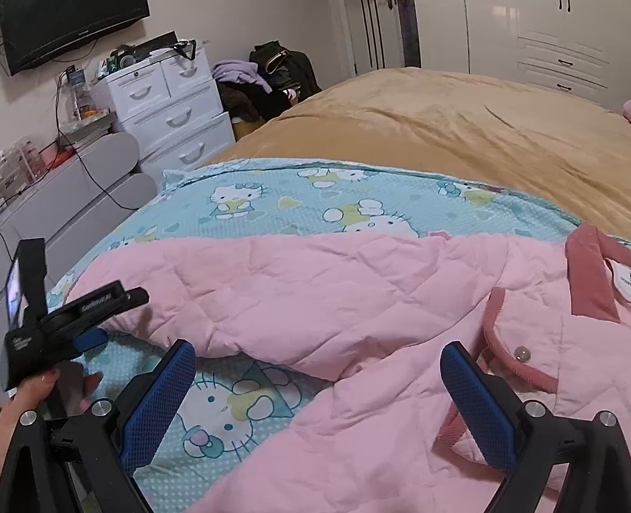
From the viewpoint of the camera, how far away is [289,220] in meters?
0.429

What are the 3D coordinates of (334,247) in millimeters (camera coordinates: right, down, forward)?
(20, -10, 323)

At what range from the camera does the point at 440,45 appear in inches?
70.23

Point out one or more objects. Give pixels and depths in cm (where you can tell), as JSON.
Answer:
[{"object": "darker pink collar", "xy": [587, 271]}, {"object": "snap button", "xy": [520, 353], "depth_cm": 18.0}, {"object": "large pink quilted garment", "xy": [369, 330], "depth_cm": 22.5}, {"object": "blue cartoon-print blanket", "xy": [272, 198], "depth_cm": 47.8}, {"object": "tan cover", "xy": [468, 133], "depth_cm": 57.9}, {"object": "grey sideboard", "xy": [49, 213]}]

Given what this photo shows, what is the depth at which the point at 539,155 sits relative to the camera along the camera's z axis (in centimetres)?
48.0

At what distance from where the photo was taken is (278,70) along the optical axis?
176.5cm

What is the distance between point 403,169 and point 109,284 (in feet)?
1.469

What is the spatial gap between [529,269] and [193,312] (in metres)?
0.346

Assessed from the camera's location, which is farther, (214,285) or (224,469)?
(214,285)

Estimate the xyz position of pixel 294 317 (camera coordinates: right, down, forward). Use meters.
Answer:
(-0.016, 0.048, 0.237)

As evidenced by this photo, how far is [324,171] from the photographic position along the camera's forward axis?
519 mm

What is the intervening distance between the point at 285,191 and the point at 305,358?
32.5 cm

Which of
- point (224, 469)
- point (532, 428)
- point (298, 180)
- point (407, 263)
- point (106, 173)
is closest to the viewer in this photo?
point (532, 428)

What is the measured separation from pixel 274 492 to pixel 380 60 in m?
3.137

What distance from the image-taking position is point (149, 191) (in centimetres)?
110.9

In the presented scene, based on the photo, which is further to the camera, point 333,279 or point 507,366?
point 333,279

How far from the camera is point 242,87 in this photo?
1.394 metres

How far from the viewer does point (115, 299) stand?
212mm
